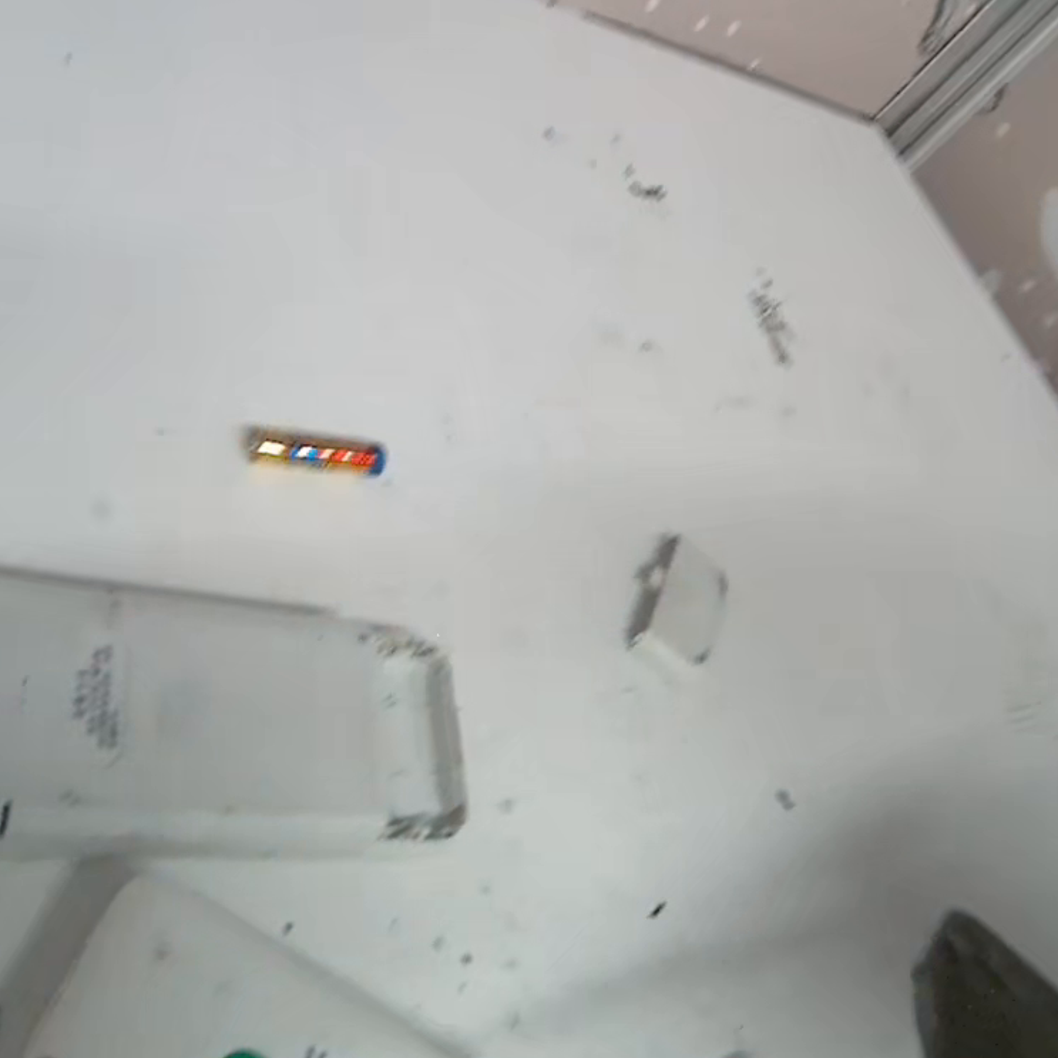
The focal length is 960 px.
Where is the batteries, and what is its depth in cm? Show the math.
Pixel: (316, 453)
Opposite edges: (244, 444), (386, 460)
Apparent span = sqrt((386 - 244)^2 + (460 - 444)^2) = 143 px
Actual span ≈ 4.4 cm
Depth = focal length * actual span / apparent span = 960 * 4.4 / 143 = 29.5 cm
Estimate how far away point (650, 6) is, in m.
0.654
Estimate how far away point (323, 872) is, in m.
0.233
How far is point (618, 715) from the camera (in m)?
0.305
